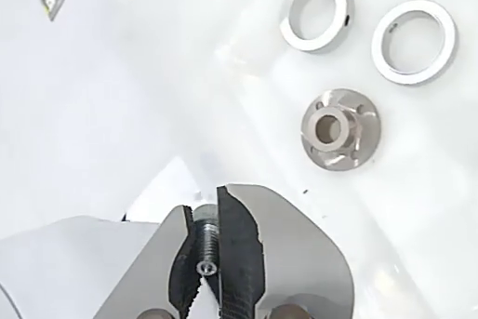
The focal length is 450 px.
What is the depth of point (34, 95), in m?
1.731
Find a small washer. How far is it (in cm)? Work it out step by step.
Pixel: (410, 9)
Endpoints: (372, 42), (456, 42)
Span in pixels = 456 − 372 = 84 px
Physical span ≈ 5.0 cm
Depth = focal length × physical span / span in pixels = 450 × 5.0 / 84 = 26.8 cm
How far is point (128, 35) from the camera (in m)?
0.429
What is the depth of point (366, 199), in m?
0.311
